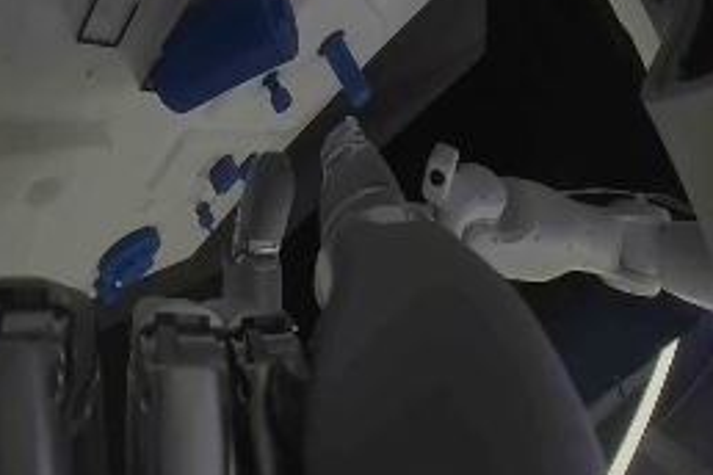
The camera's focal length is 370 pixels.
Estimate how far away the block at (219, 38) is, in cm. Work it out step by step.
Physical size ~ 3.2 cm
Edges: (199, 2), (244, 82)
Size in pixels = sqrt((244 - 199)**2 + (82 - 2)**2) = 92 px
Depth = focal length * physical size / size in pixels = 370 * 3.2 / 92 = 12.9 cm
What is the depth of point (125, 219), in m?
0.27
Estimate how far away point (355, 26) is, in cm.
24.6
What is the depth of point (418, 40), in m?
0.37
